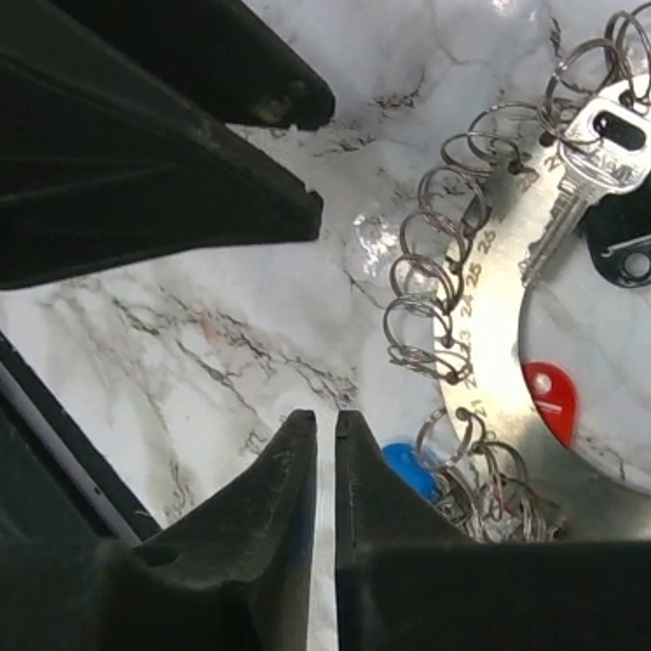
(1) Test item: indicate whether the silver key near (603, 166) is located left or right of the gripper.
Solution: Right
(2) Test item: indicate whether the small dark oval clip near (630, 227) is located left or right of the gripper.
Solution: Right
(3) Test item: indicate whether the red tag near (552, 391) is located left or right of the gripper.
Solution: Right
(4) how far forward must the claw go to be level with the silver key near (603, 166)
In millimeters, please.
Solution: 74mm
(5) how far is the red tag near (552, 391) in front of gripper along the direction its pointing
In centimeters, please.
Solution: 4cm
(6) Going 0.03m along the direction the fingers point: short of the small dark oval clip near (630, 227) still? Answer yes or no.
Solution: Yes
